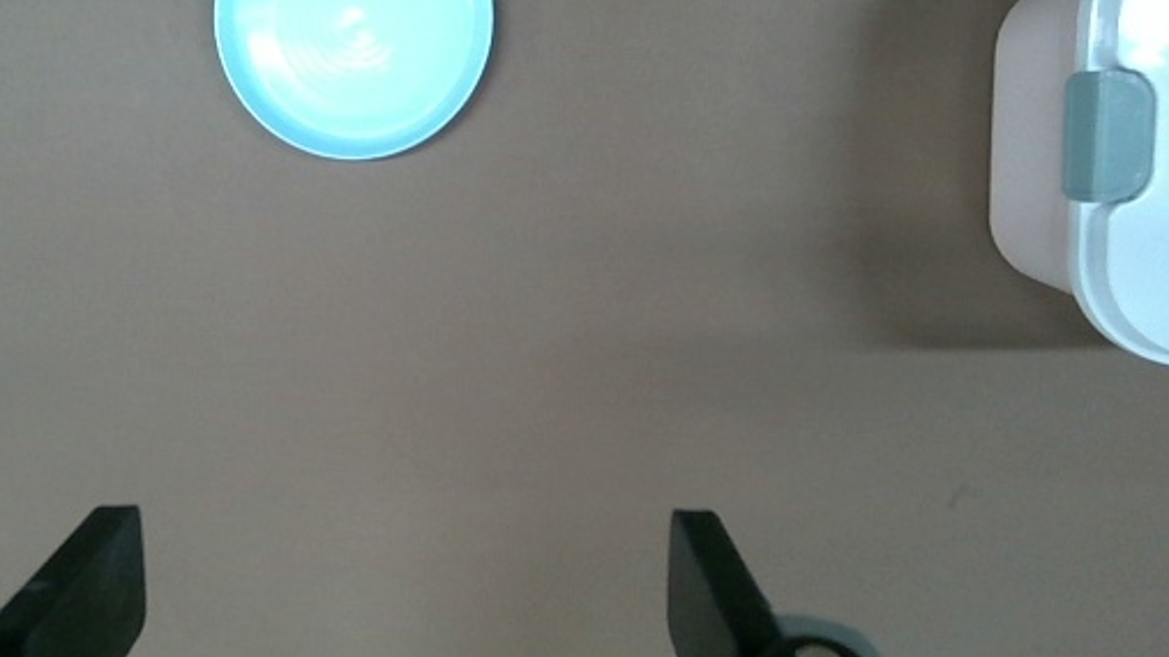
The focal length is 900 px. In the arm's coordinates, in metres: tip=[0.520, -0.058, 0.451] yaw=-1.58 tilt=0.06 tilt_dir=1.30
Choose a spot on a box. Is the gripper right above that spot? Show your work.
Box: pixel (1128, 134)
Spot straight below the gripper: (483, 263)
Error right in the image ≈ 0.322 m
Error up in the image ≈ 0.079 m
Image right, in the arm's axes = (cos(yaw), sin(yaw)) = (cos(-1.58), sin(-1.58)) = (-0.009, -1.000)
Image up, in the arm's axes = (-sin(yaw), cos(yaw)) = (1.000, -0.009)
Move = error right * image right + error up * image up = 0.322 * (-0.009, -1.000) + 0.079 * (1.000, -0.009) = (0.076, -0.323) m
Target = tip + move = (0.520, -0.058) + (0.076, -0.323) = (0.596, -0.381) m
Length of the move = sqrt(0.076^2 + (-0.323)^2) = 0.332 m
Lined up (within 0.02 m)? 0.332 >= 0.02, so no
